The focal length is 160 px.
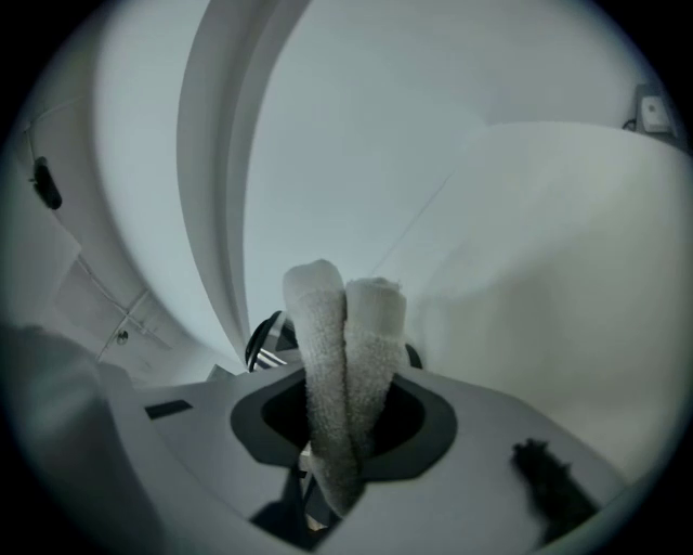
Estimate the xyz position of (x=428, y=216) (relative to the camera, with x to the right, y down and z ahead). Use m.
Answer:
(0.214, -0.156, 0.390)

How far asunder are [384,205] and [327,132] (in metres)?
0.252

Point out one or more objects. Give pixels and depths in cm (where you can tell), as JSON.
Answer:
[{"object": "white table", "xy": [564, 270]}, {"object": "cloth", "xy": [340, 348], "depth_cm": 7.9}, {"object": "pale wall", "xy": [348, 130], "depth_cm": 32.9}, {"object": "kettle", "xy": [263, 340]}]

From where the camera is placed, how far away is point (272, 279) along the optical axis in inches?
30.44

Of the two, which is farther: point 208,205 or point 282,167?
point 208,205

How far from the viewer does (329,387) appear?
0.226ft

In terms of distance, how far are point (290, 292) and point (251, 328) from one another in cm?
154.5

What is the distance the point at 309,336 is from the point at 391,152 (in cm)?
45.8

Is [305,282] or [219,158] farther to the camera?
[219,158]

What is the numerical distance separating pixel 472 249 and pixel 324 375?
262 mm

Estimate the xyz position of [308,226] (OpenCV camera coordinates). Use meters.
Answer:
(-0.133, -0.170, 0.539)

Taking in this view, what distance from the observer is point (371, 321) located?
0.080 meters

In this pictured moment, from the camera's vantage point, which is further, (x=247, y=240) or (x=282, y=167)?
(x=247, y=240)

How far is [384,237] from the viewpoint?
1.715 ft

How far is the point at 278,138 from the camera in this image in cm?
35.5

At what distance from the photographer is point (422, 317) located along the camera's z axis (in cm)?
26.1

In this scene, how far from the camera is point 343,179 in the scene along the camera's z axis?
1.374ft

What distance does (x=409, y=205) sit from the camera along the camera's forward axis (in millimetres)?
436
